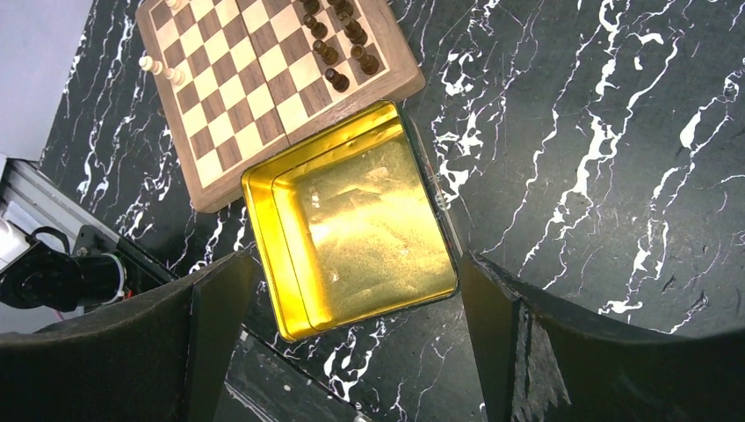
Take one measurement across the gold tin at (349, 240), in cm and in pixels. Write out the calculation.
True size ≈ 17.9 cm
Edges: (318, 133), (371, 315)
Size in pixels = √((371 - 318)² + (315 - 133)²) = 190 px
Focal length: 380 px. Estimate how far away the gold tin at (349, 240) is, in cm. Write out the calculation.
Depth = focal length · true size / size in pixels = 380 · 17.9 / 190 = 35.8 cm
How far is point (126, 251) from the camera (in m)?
0.506
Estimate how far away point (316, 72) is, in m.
0.375
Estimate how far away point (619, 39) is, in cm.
29.9
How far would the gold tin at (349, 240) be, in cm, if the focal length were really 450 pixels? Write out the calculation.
Depth = focal length · true size / size in pixels = 450 · 17.9 / 190 = 42.4 cm
